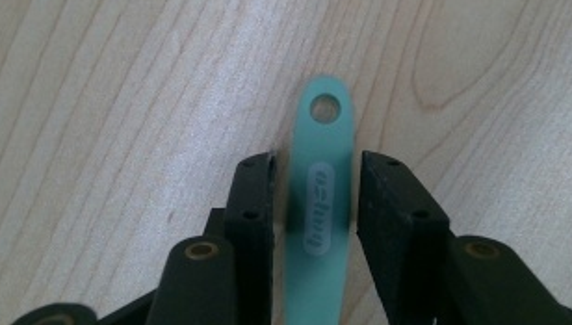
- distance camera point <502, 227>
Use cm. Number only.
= 11.7
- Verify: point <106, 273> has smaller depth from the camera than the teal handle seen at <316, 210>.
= no
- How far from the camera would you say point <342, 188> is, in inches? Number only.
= 3.7
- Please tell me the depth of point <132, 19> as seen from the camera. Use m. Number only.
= 0.110
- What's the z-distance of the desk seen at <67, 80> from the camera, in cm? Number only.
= 11.2
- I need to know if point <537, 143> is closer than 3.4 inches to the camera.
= no
